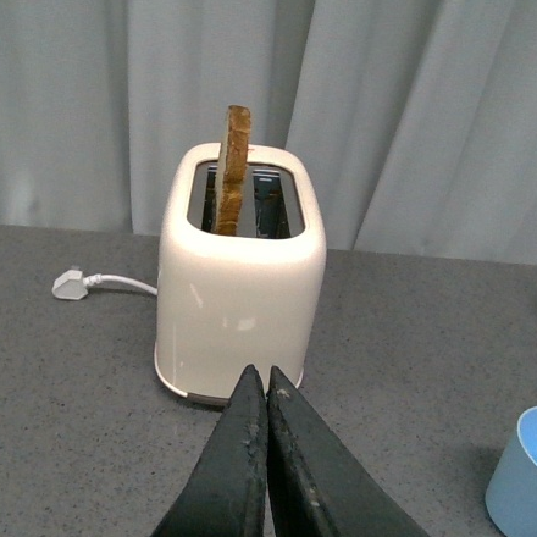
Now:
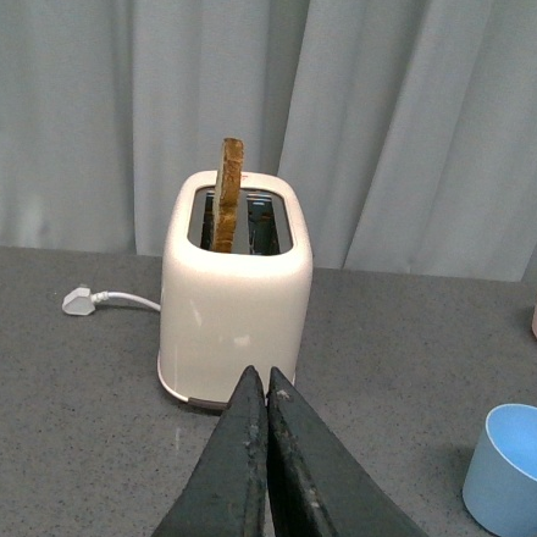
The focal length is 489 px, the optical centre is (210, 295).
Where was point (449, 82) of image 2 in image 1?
[477, 46]
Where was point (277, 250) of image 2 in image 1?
[287, 233]
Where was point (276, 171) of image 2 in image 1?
[284, 147]
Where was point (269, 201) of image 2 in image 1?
[277, 178]
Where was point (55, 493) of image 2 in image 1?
[41, 499]
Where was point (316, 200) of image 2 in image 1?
[326, 177]
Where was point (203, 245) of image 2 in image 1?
[204, 227]
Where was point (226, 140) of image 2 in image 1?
[231, 108]
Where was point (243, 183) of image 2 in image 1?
[249, 157]
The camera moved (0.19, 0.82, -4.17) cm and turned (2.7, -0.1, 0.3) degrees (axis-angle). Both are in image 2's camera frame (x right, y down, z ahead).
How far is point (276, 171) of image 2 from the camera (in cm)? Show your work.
Match in image 1: (284, 147)
Lens distortion: small
With the camera's turn undone = (284, 147) rotated by (-2.7, 0.1, -0.3) degrees = (283, 171)
Disparity in x = 283 - 276 = 7 px, too small to triangulate
Depth ~ 67.1 cm
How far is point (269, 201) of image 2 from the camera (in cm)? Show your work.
Match in image 1: (277, 178)
Lens distortion: small
With the camera's turn undone = (277, 178) rotated by (-2.7, 0.1, -0.3) degrees = (277, 202)
Disparity in x = 277 - 269 = 8 px, too small to triangulate
Depth ~ 51.6 cm
